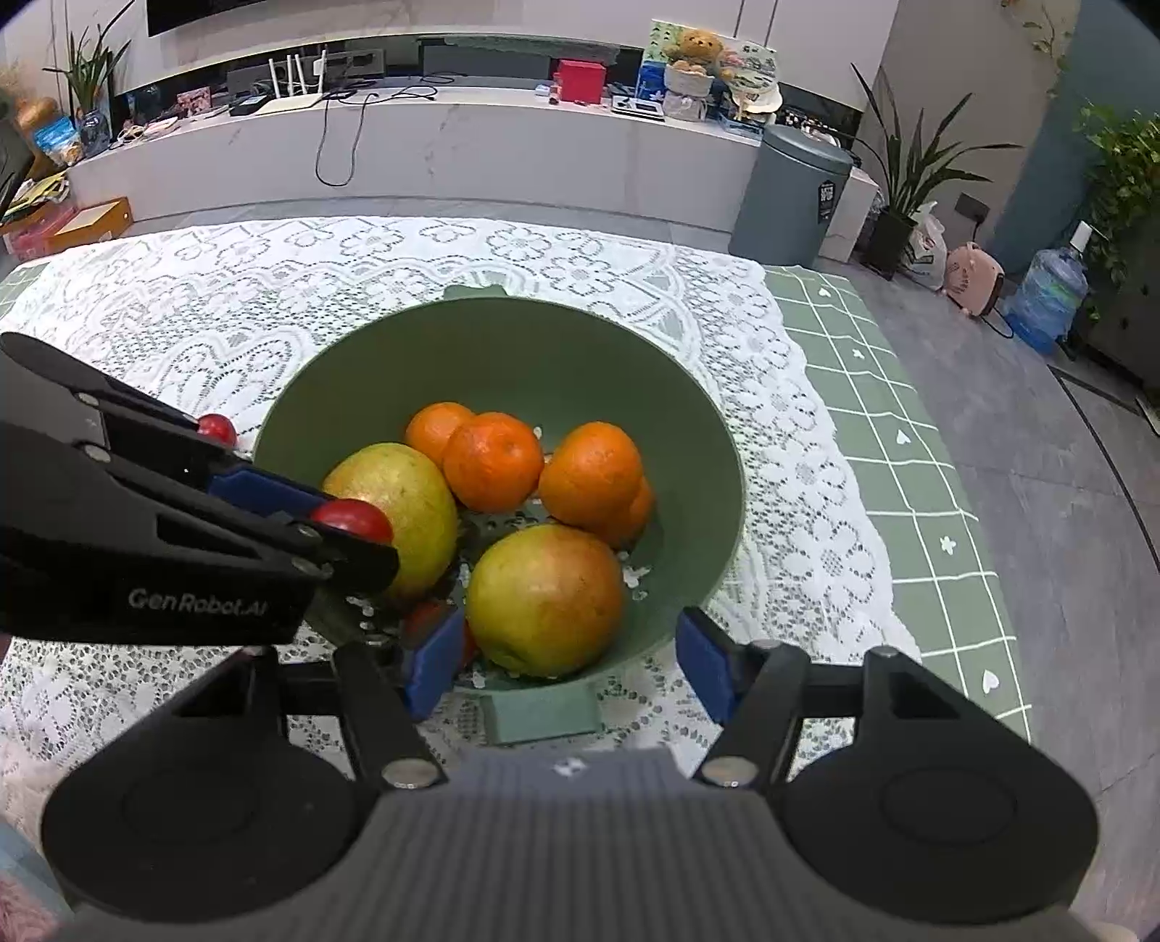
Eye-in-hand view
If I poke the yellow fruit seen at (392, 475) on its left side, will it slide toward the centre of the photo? yes
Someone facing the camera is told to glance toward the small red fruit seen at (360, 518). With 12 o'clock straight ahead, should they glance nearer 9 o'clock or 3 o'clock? 3 o'clock
